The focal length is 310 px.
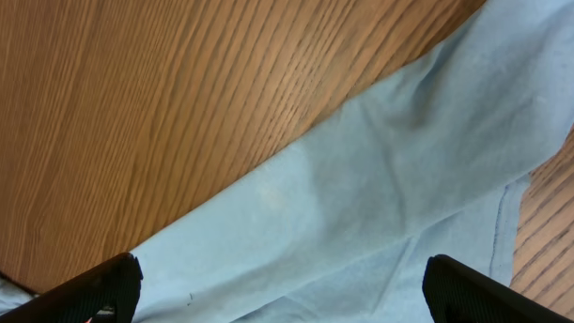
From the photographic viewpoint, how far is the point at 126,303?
0.087m

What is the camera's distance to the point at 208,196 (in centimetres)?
27.6

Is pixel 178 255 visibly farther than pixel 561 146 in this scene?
Yes

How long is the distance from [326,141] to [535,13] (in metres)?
0.149

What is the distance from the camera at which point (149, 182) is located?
0.290 metres

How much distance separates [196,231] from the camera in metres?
0.287

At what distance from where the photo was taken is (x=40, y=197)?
1.100 feet

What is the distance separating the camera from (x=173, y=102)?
262mm

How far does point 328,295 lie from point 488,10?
240mm

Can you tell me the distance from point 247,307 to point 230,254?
56 millimetres

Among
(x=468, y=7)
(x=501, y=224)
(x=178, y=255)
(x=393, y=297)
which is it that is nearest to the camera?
(x=468, y=7)

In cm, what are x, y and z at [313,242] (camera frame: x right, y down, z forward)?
(2.2, 6.8, 25.7)

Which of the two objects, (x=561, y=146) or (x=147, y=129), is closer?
(x=561, y=146)

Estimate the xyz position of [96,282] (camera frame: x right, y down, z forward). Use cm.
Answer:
(-4.6, 2.9, 7.3)

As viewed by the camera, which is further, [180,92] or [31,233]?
[31,233]

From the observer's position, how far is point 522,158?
0.203m

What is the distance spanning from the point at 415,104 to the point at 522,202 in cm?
9.9

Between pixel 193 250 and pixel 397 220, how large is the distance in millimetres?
190

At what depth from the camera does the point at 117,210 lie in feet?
1.015

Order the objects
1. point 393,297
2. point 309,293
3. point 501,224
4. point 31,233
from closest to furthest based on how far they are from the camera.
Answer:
1. point 501,224
2. point 393,297
3. point 309,293
4. point 31,233

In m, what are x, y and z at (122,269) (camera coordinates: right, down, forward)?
(-0.046, 0.030, 0.084)

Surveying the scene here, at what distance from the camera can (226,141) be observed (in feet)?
0.844

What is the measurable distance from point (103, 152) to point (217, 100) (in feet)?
0.451
